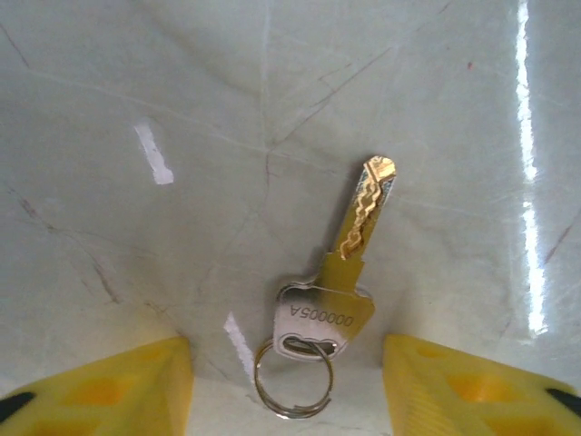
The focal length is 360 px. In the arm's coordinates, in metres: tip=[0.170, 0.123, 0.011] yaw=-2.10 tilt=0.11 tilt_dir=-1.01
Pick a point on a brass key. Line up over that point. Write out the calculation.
Brass key: at (338, 295)
Going straight down, the gripper lands at: (288, 354)
Offset right in the picture ≈ 0.012 m
Offset up in the picture ≈ 0.020 m
Picture right, in the arm's axes = (cos(yaw), sin(yaw)) = (cos(-2.10), sin(-2.10)) = (-0.505, -0.863)
Picture up, in the arm's axes = (-sin(yaw), cos(yaw)) = (0.863, -0.505)
Move = offset right × picture right + offset up × picture up = 0.012 × (-0.505, -0.863) + 0.020 × (0.863, -0.505) = (0.011, -0.020) m
Target = tip + move = (0.170, 0.123) + (0.011, -0.020) = (0.181, 0.103) m
Distance to move = √(0.011² + (-0.020)²) = 0.023 m
Lined up before moving (within 0.02 m)? 0.023 ≥ 0.02, so no
